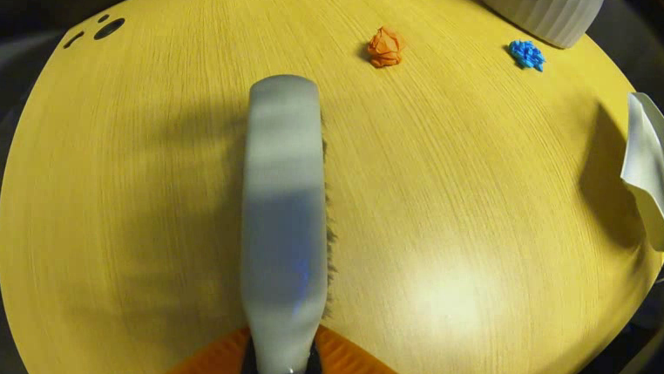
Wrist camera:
Prompt: From where this photo was taken, how far away is point [160, 130] in cm?
Response: Around 18.9 cm.

Prompt: How far into the scene is point [420, 67], counting from the camera in cm?
Response: Somewhere near 21.3 cm.

Prompt: Tell me the distance from the viewpoint to point [166, 204]. Give it in cm.
Response: Somewhere near 16.8 cm.

Prompt: From this vantage point, how far off is point [92, 162] in cm?
Response: I'd say 17.7 cm.

Prompt: Could you estimate how far point [203, 71] is from the camera in cm?
Response: About 21.1 cm.

Prompt: What's the distance to point [465, 105] from the camera position in cm?
Response: Approximately 20.0 cm.

Prompt: If I'm looking through this camera, how far away is point [133, 346] in cm?
Response: Approximately 13.0 cm.

Prompt: Estimate, in the real 3D scene, the distance from point [160, 130] to point [133, 346]. Give it in cm.
Response: 19.5 cm or so.

